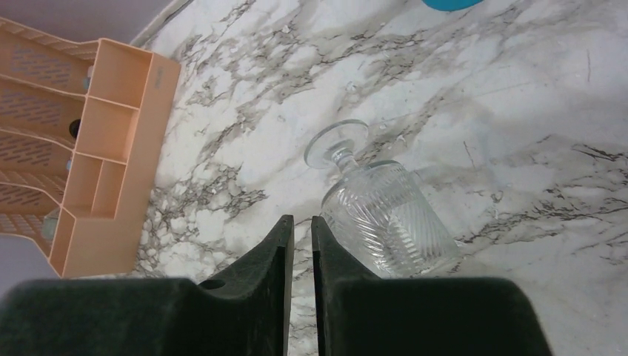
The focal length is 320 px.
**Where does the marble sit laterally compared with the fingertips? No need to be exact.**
126 mm right.

